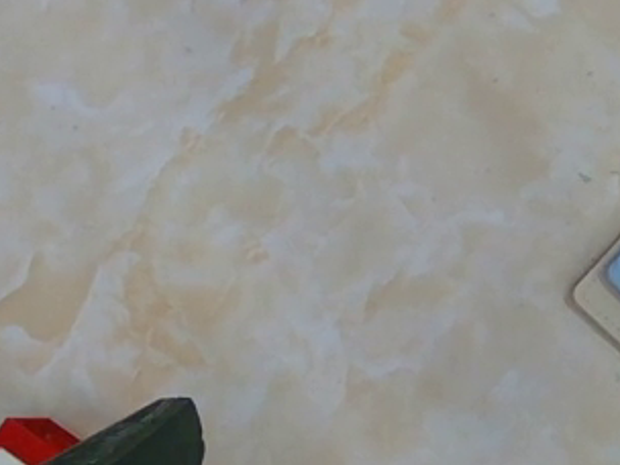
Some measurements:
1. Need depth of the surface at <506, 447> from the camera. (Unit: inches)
12.0 in
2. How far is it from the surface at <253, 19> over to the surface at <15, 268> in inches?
5.1 in
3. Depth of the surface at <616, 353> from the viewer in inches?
12.0 in
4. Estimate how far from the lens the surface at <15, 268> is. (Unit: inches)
13.5 in
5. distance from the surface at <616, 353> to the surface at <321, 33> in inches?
6.5 in
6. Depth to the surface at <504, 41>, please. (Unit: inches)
13.2 in
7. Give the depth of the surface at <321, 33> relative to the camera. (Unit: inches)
13.6 in
